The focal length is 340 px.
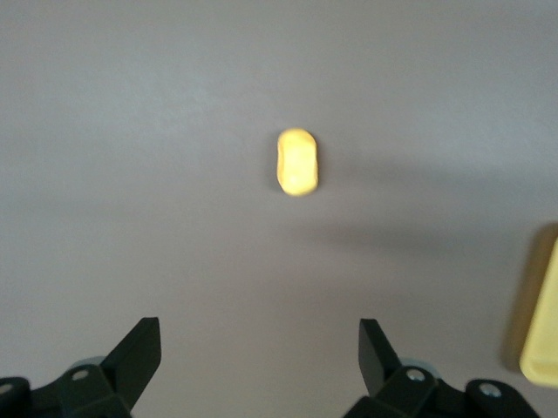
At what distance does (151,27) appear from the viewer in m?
0.459

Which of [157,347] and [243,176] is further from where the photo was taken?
[243,176]

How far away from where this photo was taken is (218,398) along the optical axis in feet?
1.885

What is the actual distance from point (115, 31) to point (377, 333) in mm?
519

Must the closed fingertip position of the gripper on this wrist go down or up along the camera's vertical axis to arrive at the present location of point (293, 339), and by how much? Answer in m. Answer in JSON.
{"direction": "down", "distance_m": 0.142}

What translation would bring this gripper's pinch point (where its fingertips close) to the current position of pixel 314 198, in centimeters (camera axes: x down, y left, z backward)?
(-8.2, -5.8, -33.3)

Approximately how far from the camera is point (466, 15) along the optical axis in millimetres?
438

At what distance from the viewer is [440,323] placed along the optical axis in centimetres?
52.5

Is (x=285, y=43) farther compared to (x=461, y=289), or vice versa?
(x=461, y=289)

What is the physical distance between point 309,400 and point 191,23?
60.7 centimetres

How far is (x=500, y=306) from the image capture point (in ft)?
1.694

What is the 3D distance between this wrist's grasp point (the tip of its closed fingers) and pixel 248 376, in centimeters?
45.3

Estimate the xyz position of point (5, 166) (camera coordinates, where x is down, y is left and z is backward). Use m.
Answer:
(-0.070, 0.422, -0.513)

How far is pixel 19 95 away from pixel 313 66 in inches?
16.83

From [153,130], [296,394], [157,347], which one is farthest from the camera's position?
[296,394]

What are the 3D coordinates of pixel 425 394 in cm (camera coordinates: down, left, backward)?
(5.2, -4.1, -9.5)

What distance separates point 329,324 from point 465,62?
424 mm

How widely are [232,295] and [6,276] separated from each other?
1.234 ft

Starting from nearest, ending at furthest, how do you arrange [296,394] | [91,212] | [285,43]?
[285,43]
[91,212]
[296,394]

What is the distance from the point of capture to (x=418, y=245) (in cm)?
50.3

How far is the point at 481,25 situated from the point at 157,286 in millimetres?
597

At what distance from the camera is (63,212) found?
0.524 meters

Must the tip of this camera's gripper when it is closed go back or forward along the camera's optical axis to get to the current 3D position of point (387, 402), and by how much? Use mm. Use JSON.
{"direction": "back", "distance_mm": 77}

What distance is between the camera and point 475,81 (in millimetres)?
453

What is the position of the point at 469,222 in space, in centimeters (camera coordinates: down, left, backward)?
(1.4, -27.6, -49.3)

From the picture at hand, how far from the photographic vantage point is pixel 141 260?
0.532 metres

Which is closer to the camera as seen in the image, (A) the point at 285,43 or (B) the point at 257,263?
(A) the point at 285,43
